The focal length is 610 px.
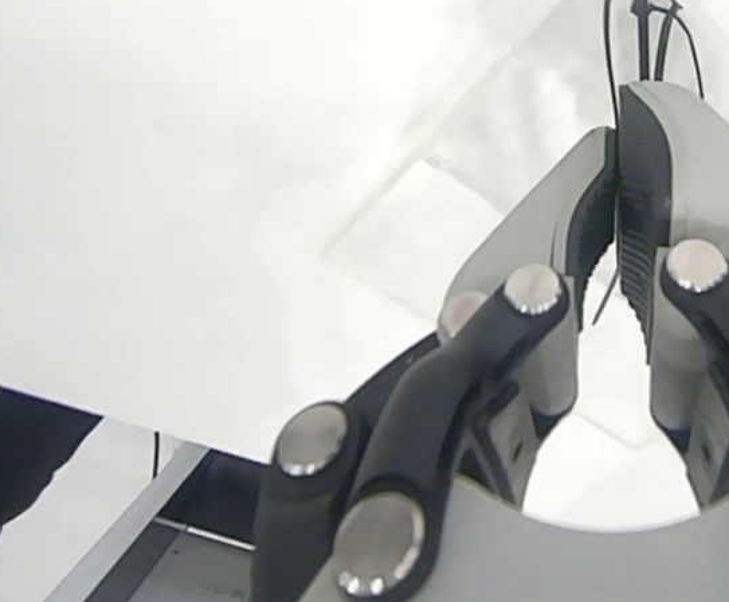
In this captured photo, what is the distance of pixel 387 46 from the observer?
14.6cm

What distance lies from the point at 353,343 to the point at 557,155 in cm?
10.7

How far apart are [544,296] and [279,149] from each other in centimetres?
11.6

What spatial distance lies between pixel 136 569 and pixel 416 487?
2.314 feet

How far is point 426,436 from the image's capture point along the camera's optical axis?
7.7 cm

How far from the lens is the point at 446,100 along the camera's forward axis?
15.0 cm

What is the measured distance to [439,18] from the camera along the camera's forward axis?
0.443ft

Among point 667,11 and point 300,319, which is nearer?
point 667,11

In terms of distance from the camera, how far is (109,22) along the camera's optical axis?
0.171 meters

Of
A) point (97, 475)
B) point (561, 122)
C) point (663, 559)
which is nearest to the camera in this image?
point (663, 559)

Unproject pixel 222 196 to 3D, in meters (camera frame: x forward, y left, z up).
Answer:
(0.202, 0.039, 0.032)

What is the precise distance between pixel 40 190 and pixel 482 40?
0.476 feet

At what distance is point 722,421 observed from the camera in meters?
0.075

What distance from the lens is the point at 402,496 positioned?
0.237ft

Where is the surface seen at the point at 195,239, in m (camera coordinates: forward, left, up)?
(0.219, 0.048, 0.021)

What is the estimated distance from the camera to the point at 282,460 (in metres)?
0.086

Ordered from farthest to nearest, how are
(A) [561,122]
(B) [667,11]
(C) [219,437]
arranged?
(C) [219,437]
(A) [561,122]
(B) [667,11]

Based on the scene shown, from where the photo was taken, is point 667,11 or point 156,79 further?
point 156,79

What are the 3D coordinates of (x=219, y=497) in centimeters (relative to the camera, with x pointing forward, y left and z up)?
(80.0, 12.3, -18.3)

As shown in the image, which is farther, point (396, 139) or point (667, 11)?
point (396, 139)

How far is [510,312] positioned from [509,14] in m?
0.079

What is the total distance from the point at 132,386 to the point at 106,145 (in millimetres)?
110

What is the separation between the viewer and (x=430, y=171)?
168 mm
